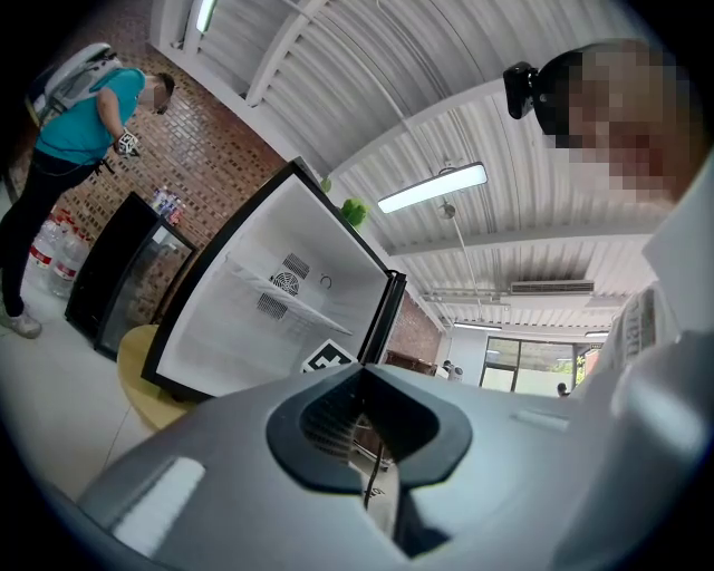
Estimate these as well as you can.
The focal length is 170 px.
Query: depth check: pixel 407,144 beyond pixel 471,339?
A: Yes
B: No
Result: B
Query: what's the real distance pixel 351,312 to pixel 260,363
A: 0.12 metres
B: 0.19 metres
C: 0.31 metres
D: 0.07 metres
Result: C
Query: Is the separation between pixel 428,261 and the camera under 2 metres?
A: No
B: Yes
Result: A
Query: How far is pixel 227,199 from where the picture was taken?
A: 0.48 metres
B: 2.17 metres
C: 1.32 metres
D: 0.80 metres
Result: C
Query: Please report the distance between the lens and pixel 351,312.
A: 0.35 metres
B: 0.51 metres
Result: B
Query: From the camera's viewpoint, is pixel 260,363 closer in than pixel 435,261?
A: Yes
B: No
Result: A
